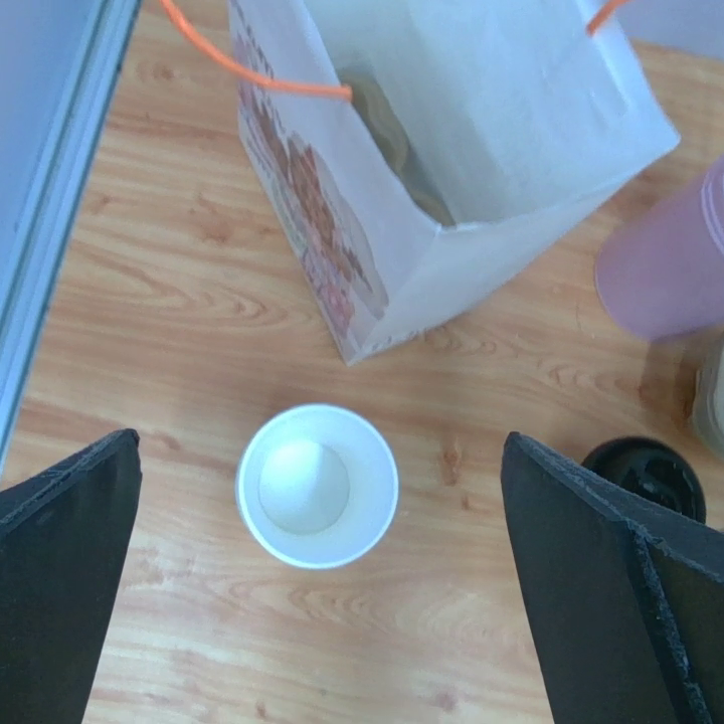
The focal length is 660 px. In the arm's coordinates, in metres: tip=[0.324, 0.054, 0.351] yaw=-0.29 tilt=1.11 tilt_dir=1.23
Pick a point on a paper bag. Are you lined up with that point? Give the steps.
Paper bag: pixel (535, 124)
Spot straight below the gripper: (275, 499)
Error right in the picture ≈ 0.126 m
Error up in the picture ≈ 0.190 m
Picture right, in the arm's axes = (cos(yaw), sin(yaw)) = (cos(-0.29), sin(-0.29)) = (0.958, -0.286)
Picture up, in the arm's axes = (-sin(yaw), cos(yaw)) = (0.286, 0.958)
Move = error right × picture right + error up × picture up = 0.126 × (0.958, -0.286) + 0.190 × (0.286, 0.958) = (0.175, 0.146) m
New position = tip + move = (0.324, 0.054) + (0.175, 0.146) = (0.499, 0.200) m
Distance to move = √(0.175² + 0.146²) = 0.228 m
Lined up (within 0.02 m)? 0.228 ≥ 0.02, so no
